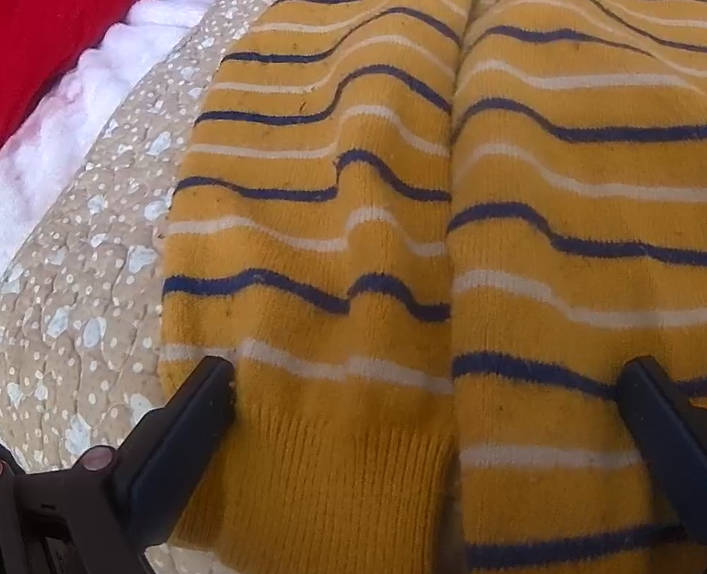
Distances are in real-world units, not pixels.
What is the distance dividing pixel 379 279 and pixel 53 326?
5.59 inches

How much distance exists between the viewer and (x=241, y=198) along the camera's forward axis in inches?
5.71

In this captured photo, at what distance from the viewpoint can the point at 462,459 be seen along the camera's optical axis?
0.082 metres

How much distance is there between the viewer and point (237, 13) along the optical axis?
0.252m

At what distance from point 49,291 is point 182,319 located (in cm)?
9.8

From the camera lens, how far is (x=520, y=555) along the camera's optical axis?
0.239ft

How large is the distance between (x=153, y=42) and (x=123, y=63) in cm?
2.9

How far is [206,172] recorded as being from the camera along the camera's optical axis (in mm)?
155

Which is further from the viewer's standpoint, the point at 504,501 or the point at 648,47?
the point at 648,47

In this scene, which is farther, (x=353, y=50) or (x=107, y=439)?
(x=353, y=50)

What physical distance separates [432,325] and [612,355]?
0.045 m

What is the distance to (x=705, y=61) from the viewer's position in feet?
0.421

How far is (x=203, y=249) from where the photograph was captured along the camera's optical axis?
13.3cm

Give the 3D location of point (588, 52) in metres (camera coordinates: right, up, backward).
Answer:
(0.079, 0.080, -0.123)

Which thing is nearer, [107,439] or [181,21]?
[107,439]

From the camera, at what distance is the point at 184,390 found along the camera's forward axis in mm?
96

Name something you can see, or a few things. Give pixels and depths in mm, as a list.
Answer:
- beige dotted quilt (91, 265): 166 mm
- mustard-yellow knitted sweater (618, 147): 110 mm

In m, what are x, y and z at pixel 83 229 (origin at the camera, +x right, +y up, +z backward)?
(-0.128, 0.022, -0.182)
